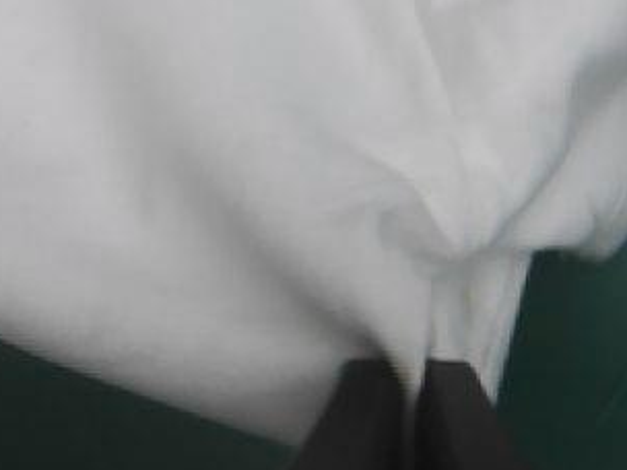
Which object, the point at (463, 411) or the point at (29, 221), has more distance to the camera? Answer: the point at (29, 221)
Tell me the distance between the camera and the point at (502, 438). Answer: approx. 3.9in
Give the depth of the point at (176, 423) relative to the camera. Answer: approx. 8.8in
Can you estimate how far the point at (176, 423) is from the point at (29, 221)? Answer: approx. 2.4in
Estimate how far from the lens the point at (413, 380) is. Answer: approx. 4.5in
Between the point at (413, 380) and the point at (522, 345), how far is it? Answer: approx. 4.1in
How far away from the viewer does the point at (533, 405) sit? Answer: approx. 8.3in
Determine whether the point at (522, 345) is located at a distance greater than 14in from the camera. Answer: no
